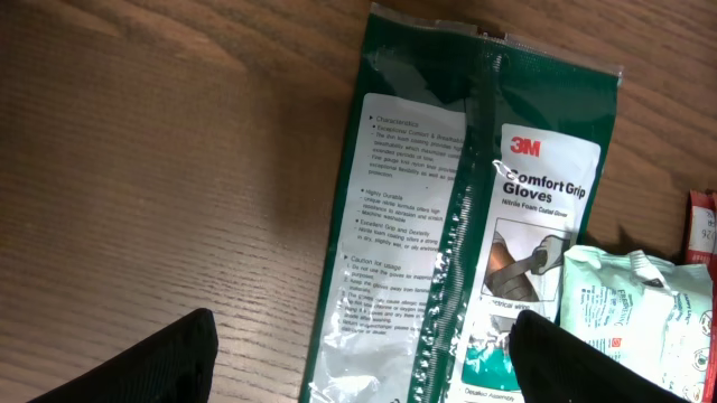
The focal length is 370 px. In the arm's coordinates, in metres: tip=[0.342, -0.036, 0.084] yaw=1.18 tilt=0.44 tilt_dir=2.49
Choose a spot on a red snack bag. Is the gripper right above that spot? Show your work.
Red snack bag: at (700, 251)
Spot straight below the gripper: (337, 265)
Gap right in the picture ≈ 0.204 m
Gap up in the picture ≈ 0.004 m
Picture right, in the arm's axes = (cos(yaw), sin(yaw)) = (cos(1.18), sin(1.18)) = (0.381, 0.925)
Picture up, in the arm's axes = (-sin(yaw), cos(yaw)) = (-0.925, 0.381)
Move = gap right × picture right + gap up × picture up = 0.204 × (0.381, 0.925) + 0.004 × (-0.925, 0.381) = (0.074, 0.190) m
Goal = tip + move = (0.342, -0.036) + (0.074, 0.190) = (0.416, 0.154) m
Length of the move = √(0.074² + 0.190²) = 0.204 m
Lined up (within 0.02 m)? 0.204 ≥ 0.02, so no
